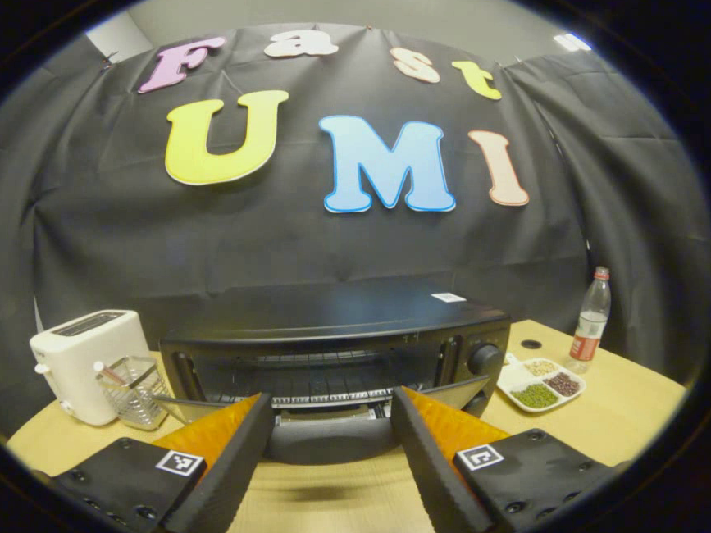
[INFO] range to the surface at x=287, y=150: 58.1cm.
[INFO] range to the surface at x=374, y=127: 63.5cm.
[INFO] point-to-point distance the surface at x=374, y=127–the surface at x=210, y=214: 50.6cm.
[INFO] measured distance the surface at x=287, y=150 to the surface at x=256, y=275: 36.0cm.
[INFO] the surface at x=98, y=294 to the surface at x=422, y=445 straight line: 79.3cm.
